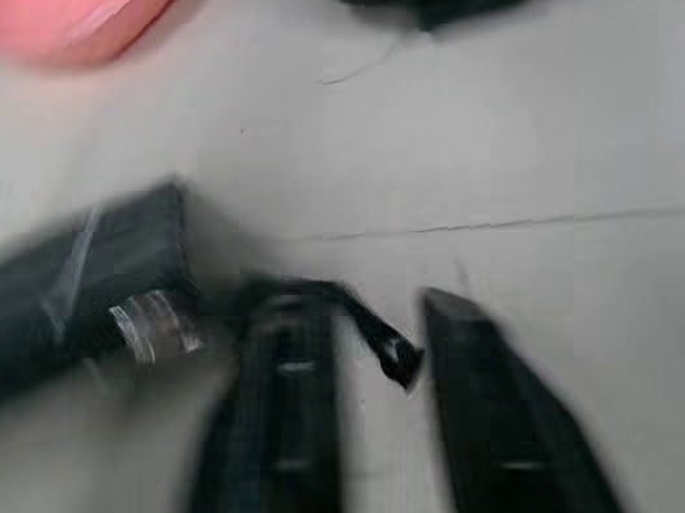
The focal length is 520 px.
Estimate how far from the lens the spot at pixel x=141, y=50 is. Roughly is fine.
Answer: approx. 31 cm
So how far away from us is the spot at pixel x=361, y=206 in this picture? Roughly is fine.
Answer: approx. 20 cm
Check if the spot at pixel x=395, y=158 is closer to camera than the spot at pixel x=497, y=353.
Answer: nope
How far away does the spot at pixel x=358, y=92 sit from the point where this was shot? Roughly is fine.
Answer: approx. 24 cm
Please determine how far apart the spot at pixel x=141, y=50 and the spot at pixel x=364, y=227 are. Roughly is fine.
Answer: approx. 21 cm
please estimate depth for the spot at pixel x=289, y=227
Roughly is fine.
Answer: approx. 20 cm
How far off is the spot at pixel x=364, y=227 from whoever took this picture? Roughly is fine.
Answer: approx. 20 cm
